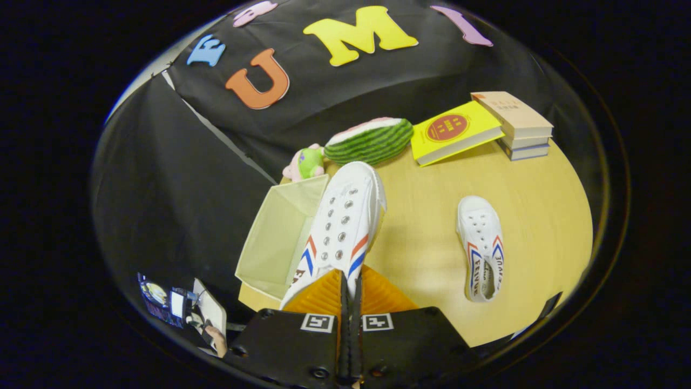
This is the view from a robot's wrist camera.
**Give the pixel coordinates of the yellow book. Not visible? Then just say NOT_FOUND.**
x=452, y=132

**Is there a watermelon-slice plush in this image? Return a boolean.**
True

**Do you see a white sneaker anywhere? Return a boolean.**
True

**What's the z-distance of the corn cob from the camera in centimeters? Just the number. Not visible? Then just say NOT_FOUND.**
NOT_FOUND

**What's the distance from my viewpoint to the spot at pixel x=253, y=260 in centimeters? Just the number.**
34.1

